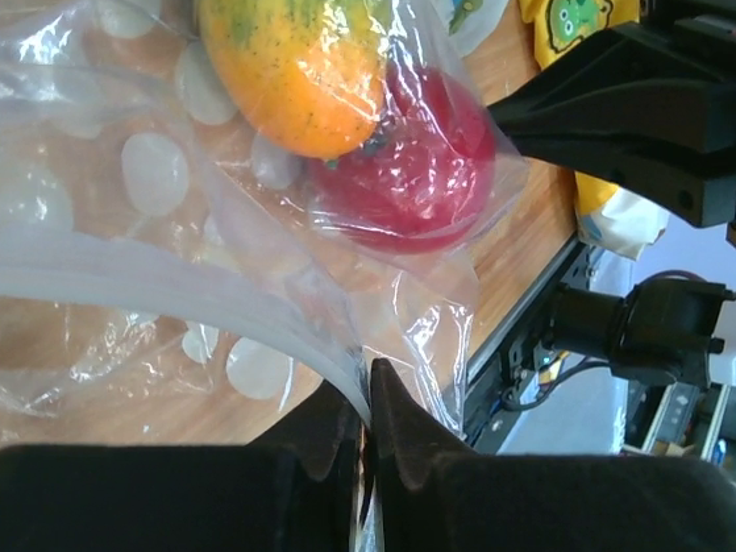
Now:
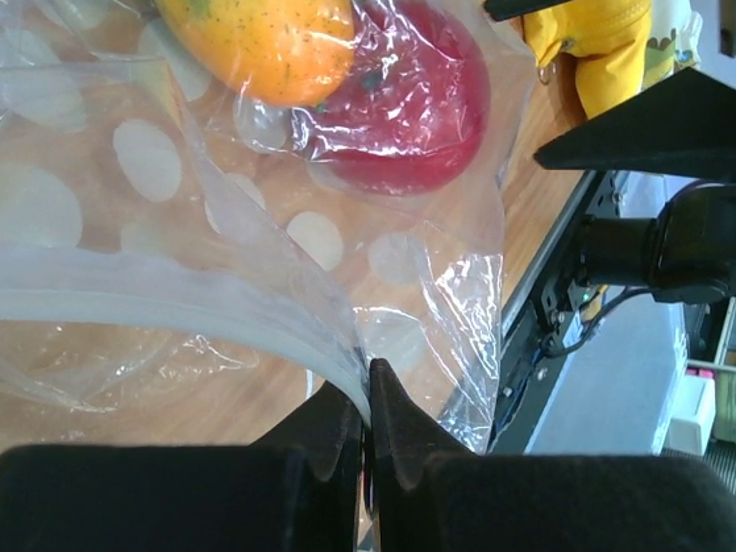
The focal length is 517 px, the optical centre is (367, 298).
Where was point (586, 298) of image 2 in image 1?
[547, 361]
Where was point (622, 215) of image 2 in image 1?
[592, 289]
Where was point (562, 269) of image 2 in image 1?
[532, 329]
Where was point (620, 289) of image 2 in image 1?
[580, 359]
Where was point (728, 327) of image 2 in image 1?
[659, 418]
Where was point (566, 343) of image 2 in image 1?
[523, 400]
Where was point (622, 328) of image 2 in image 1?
[571, 398]
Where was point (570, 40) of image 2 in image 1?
hidden
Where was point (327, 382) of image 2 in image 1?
on the gripper
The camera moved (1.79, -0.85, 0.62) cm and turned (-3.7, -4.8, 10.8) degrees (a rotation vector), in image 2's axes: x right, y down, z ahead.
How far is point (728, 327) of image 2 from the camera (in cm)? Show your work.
Match in image 1: (659, 418)
Lens distortion: small
Without the rotation = (659, 418) rotated by (3.7, 4.8, -10.8) degrees = (731, 326)
Parallax in x = 731 - 728 = 3 px, too small to triangulate
Depth ≈ 407.5 cm
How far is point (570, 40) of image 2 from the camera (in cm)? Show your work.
Match in image 1: hidden, so can't triangulate
Depth ≈ 39.2 cm
